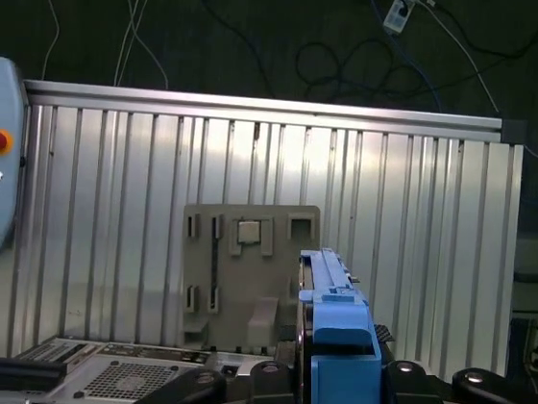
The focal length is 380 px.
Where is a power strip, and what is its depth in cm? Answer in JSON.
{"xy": [403, 3], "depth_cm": 141.4}
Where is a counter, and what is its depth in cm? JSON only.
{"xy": [413, 249], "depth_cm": 59.1}
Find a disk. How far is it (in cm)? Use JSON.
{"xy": [333, 329], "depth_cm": 12.2}
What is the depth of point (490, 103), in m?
1.425
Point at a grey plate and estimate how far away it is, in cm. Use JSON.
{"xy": [251, 267], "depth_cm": 58.2}
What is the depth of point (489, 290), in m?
0.589
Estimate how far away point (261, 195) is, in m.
0.591
